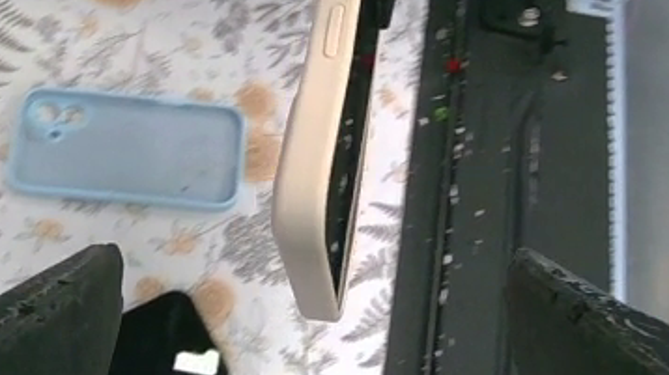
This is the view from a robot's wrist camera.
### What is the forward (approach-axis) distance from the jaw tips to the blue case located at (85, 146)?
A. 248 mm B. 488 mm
A.

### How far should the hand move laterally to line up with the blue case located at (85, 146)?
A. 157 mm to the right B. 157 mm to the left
B.

